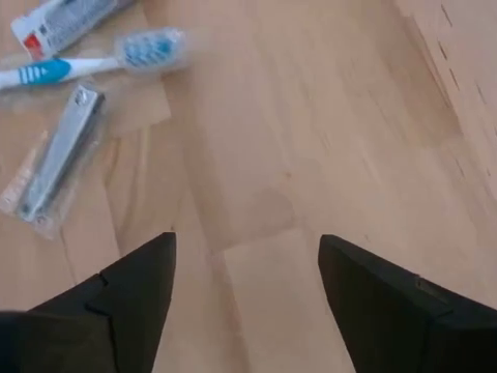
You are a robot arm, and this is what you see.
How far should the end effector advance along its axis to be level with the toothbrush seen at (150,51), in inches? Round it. 4
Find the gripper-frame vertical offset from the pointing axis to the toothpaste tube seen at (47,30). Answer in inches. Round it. up 3
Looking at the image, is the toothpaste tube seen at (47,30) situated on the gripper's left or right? left
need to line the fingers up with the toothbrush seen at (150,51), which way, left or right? left
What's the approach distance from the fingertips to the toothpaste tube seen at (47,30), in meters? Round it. 0.13
